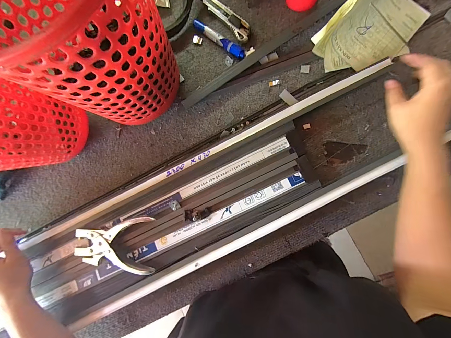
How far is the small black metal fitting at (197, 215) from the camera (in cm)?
35.3
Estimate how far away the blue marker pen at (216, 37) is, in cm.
40.4
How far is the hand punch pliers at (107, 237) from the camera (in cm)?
35.9
